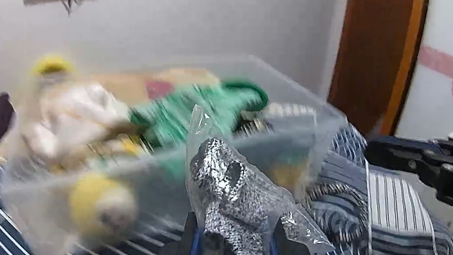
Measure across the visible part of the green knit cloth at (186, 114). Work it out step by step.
Actual size ≈ 11.1 cm
Opposite edges: (136, 124), (268, 98)
Size in pixels = √((268 - 136)² + (124 - 98)²) = 135 px
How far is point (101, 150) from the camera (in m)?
0.166
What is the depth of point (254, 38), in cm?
177.2
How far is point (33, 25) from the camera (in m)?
1.011
